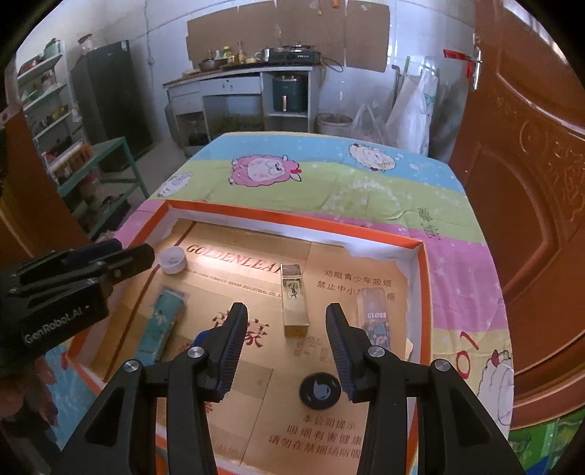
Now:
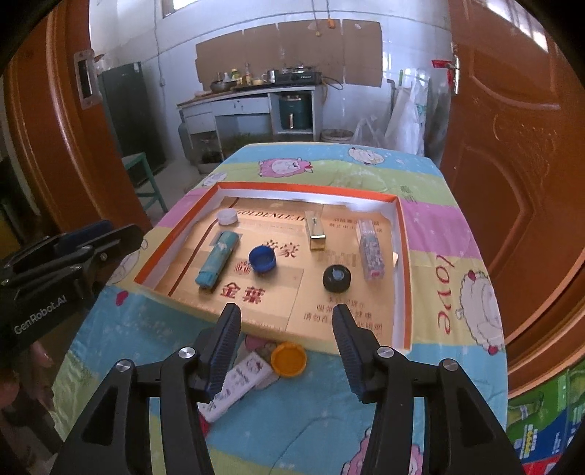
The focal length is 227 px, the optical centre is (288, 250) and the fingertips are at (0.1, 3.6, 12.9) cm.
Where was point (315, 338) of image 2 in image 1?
out of view
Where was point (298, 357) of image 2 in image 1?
out of view
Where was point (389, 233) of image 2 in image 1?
[404, 302]
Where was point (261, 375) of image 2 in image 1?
out of view
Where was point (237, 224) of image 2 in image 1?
[186, 273]
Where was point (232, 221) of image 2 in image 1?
[179, 269]
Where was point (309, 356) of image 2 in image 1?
out of view
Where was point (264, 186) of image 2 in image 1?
[227, 210]
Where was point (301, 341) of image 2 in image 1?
out of view
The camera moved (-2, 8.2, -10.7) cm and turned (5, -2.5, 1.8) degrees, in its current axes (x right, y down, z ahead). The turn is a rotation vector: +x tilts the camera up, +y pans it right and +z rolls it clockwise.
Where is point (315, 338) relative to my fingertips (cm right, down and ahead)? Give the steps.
Match in image 1: out of view, so can't triangulate
Depth by eye ≈ 16.7 cm
Right of the camera ≈ 2.1 cm
Down from the camera ≈ 6.9 cm
From the fingertips = (right, down, depth) - fingertips = (2.1, 6.9, 16.7) - (0.1, 3.6, 12.9) = (2.0, 3.3, 3.8) cm
If I closed now, would that point be between the fingertips? no
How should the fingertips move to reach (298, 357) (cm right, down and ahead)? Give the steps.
Match in image 1: out of view, so can't triangulate
Depth by eye ≈ 17.8 cm
Right of the camera ≈ 0.8 cm
Down from the camera ≈ 9.2 cm
From the fingertips = (right, down, depth) - fingertips = (0.8, 9.2, 17.8) - (0.1, 3.6, 12.9) = (0.7, 5.6, 4.9) cm
If I closed now, would that point be between the fingertips? no
